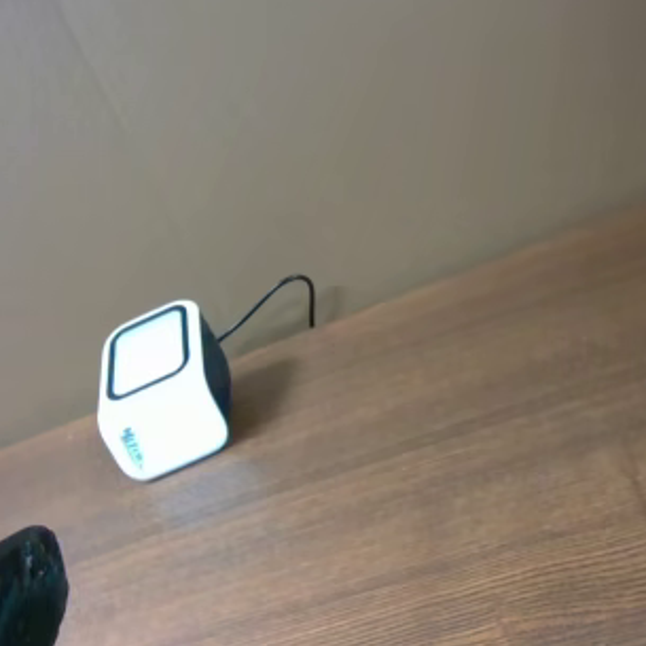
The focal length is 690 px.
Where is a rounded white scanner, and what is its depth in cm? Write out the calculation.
Pixel: (164, 363)
Endpoints: (98, 418), (225, 364)
Size in pixels = sqrt((225 - 98)^2 + (418 - 364)^2) = 138 px
Actual size ≈ 10.1 cm
Depth = focal length * actual size / size in pixels = 690 * 10.1 / 138 = 50.5 cm
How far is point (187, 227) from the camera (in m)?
0.628
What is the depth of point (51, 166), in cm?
60.2
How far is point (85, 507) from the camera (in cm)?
53.5
